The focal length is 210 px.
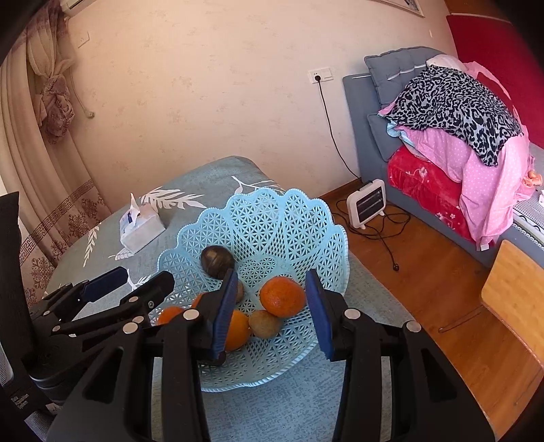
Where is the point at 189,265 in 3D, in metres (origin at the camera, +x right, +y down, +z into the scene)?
(-0.100, 0.053, 0.248)

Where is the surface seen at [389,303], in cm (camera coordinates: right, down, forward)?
(10.9, 7.2, 15.6)

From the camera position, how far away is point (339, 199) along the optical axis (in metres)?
1.52

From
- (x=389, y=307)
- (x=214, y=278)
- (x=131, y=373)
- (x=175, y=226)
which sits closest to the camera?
(x=131, y=373)

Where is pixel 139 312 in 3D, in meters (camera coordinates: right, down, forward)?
(-0.077, 0.053, 0.099)

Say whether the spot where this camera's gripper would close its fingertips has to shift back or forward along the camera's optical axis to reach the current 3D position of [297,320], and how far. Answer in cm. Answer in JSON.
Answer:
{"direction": "forward", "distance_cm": 3.8}

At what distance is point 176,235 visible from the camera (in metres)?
0.35

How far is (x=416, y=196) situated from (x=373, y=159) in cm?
41.4

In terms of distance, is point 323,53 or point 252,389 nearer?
point 252,389

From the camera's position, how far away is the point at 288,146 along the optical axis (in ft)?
4.08

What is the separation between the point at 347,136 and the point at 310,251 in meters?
1.41

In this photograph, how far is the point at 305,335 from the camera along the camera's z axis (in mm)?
138

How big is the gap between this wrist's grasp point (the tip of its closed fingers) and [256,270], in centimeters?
10.6

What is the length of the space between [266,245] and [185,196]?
0.32 m

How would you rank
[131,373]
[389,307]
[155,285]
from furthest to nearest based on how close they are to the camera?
[389,307] > [155,285] > [131,373]

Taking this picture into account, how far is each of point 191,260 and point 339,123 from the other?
4.546ft

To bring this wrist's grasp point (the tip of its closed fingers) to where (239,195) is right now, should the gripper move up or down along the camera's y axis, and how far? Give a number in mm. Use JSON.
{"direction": "up", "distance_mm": 71}

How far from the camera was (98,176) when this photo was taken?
35.82 inches

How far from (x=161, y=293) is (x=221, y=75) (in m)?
1.18

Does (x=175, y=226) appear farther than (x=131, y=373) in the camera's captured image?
Yes

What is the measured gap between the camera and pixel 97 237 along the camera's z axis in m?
0.46

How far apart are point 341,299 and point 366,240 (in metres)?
1.21

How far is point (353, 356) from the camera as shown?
0.176 ft

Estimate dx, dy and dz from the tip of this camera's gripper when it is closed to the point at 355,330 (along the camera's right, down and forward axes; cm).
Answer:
(3.1, 0.4, -6.2)

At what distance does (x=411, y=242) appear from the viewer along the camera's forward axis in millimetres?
1020

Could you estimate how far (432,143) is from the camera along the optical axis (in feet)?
2.61

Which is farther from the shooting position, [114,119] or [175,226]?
[114,119]
